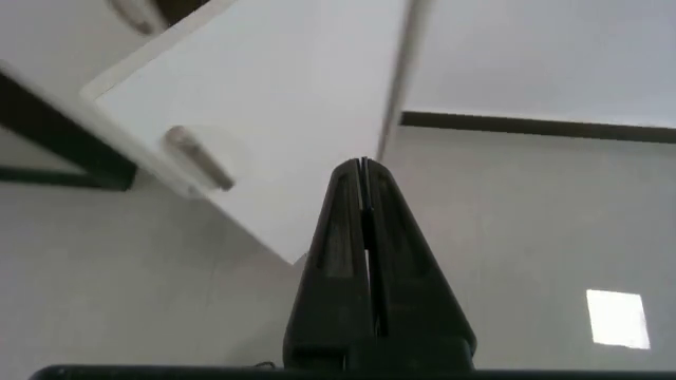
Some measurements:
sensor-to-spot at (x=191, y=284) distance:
0.997 m.
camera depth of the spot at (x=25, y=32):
0.404 m.
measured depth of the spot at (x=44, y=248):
1.052 m.
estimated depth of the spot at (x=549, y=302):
0.956 m.
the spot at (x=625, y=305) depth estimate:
0.951 m.
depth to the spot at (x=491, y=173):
1.064 m.
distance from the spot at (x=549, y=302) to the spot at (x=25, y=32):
1.218 m.
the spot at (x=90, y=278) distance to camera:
1.015 m.
